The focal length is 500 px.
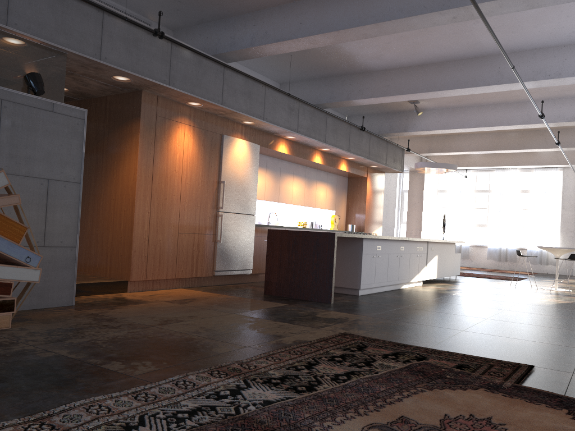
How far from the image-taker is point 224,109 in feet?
24.4

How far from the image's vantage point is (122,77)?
6.10 meters

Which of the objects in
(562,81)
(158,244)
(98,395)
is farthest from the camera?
(562,81)

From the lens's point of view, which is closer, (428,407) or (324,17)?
(428,407)

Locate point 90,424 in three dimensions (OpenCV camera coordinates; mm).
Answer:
(-962, 876, 2197)

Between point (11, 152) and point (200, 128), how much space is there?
3156 millimetres

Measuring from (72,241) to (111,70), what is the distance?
2074 mm

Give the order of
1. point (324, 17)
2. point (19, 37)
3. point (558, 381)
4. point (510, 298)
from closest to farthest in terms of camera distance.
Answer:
point (558, 381)
point (19, 37)
point (324, 17)
point (510, 298)

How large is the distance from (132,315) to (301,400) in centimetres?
290

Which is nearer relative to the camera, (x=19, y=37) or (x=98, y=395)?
(x=98, y=395)

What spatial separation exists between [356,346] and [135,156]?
4.20 m

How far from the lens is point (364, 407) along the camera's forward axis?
2.61 meters

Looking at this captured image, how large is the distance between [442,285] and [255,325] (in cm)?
656

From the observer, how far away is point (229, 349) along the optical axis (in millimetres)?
3825

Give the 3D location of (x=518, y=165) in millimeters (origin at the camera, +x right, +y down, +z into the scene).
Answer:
(6682, -1947, 15835)

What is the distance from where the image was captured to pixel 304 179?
438 inches

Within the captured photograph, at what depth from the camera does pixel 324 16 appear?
6.29 metres

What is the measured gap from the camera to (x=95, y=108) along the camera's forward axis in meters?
7.17

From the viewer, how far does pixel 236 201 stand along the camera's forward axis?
27.1 ft

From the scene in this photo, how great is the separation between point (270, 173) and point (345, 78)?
7.70ft

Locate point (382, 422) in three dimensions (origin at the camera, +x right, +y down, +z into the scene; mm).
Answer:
(358, 948, 2397)

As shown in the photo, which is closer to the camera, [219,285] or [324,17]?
[324,17]

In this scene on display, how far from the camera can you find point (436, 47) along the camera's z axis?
7816 millimetres
